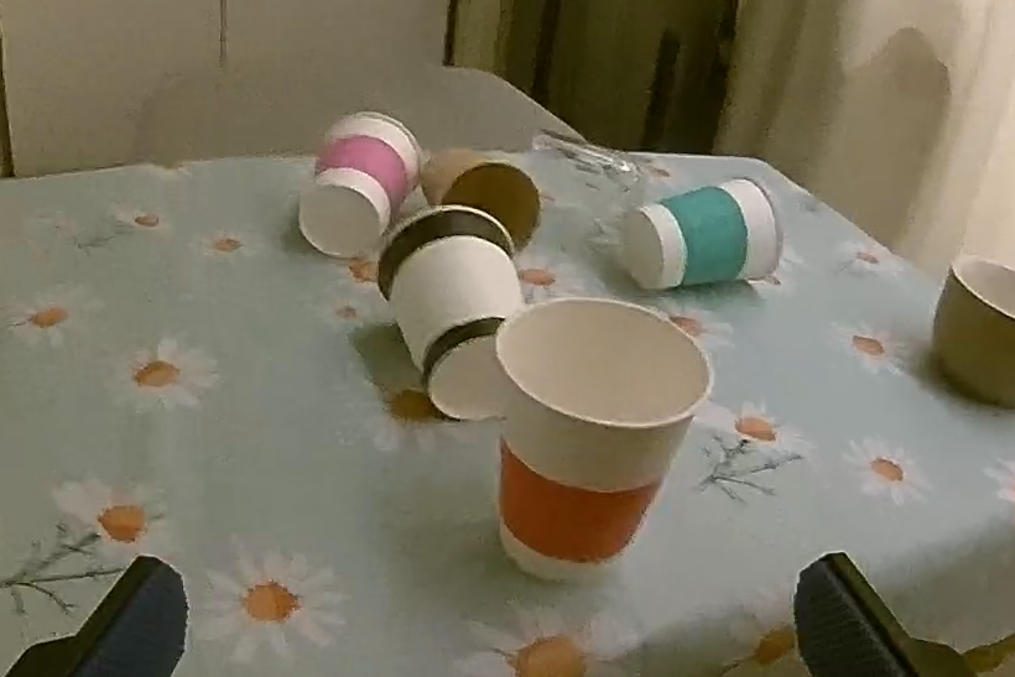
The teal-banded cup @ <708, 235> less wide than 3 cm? nope
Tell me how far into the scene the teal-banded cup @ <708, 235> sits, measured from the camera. Looks like 46.6 cm.
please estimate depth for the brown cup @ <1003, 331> Its depth is about 39.1 cm.
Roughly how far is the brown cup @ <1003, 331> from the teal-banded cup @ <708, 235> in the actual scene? Somewhere around 19.8 cm.
